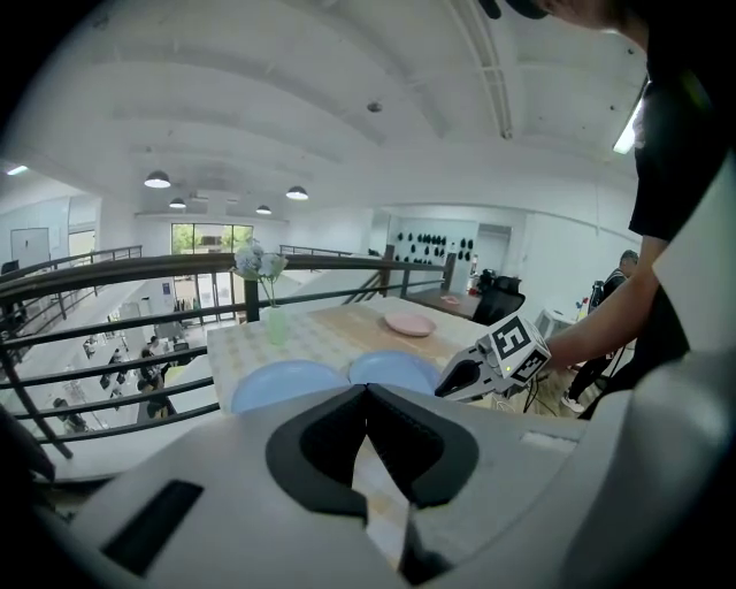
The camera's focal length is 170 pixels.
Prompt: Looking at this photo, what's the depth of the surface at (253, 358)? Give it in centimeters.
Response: 43.7 cm

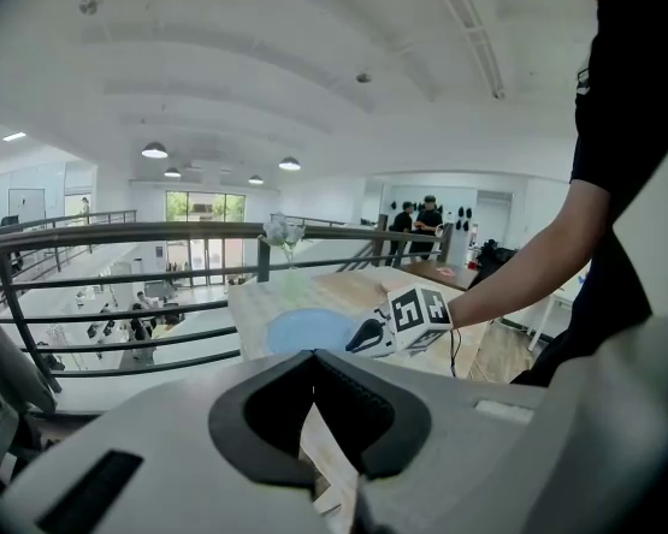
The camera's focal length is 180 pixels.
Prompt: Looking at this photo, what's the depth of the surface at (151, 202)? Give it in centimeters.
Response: 383.4 cm

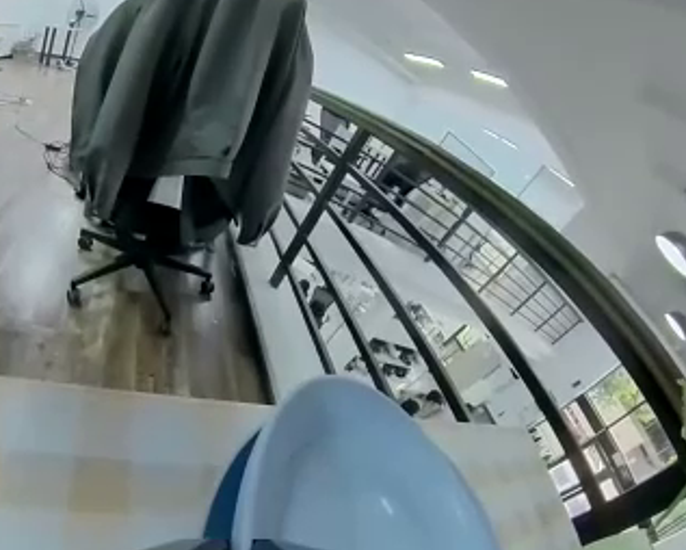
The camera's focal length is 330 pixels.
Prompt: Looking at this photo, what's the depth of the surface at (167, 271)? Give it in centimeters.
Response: 143.7 cm

